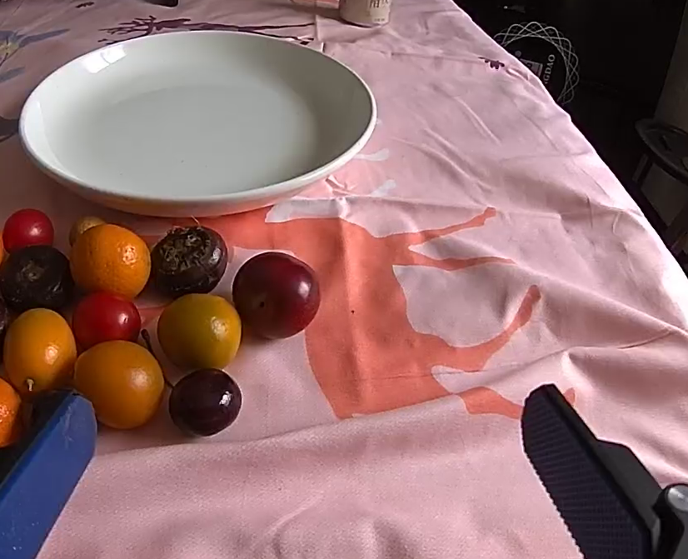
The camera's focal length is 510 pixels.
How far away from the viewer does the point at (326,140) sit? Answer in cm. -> roughly 35.2 cm
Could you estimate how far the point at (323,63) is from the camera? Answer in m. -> roughly 0.401 m
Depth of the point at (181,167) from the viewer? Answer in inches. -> roughly 12.4 in
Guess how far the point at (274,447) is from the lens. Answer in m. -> roughly 0.186 m
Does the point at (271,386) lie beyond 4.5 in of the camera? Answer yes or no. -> yes
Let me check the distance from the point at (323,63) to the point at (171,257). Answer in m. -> roughly 0.243 m
